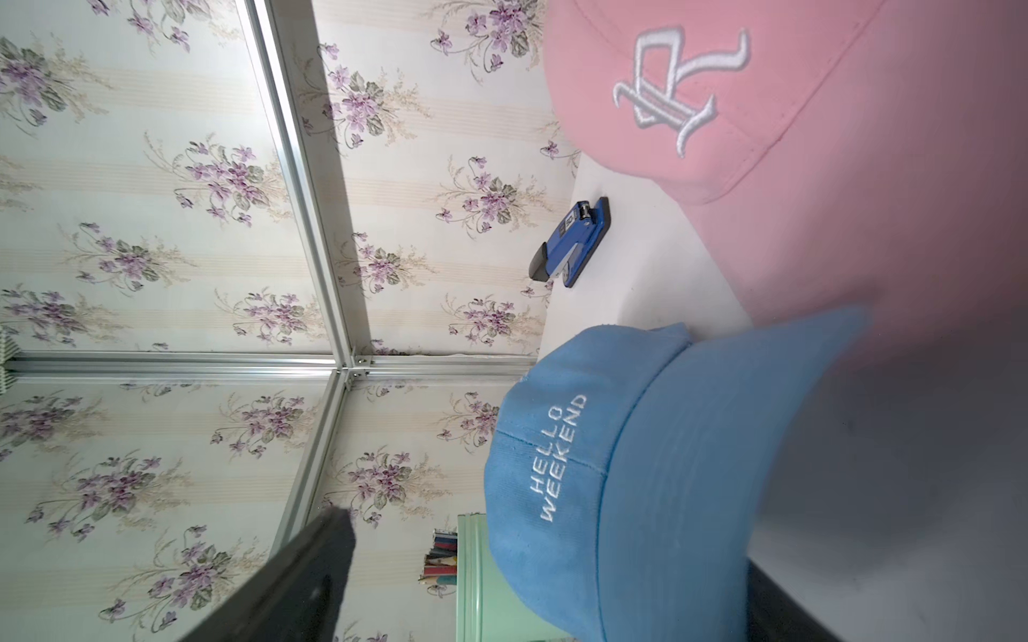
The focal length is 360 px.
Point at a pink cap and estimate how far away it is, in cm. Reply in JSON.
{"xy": [830, 128], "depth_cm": 11.5}
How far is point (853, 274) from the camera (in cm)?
10.9
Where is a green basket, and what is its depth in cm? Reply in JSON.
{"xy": [494, 618], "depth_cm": 32.4}
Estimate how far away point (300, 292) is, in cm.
63.7
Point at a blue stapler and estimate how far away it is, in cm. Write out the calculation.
Location: (565, 252)
Edge pixels: (555, 229), (592, 252)
Apparent span = √((592 − 555)² + (252 − 229)²) = 44 px
Actual span ≈ 5.2 cm
Depth = focal length × actual span ÷ apparent span = 360 × 5.2 ÷ 44 = 42.5 cm
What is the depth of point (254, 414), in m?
0.64
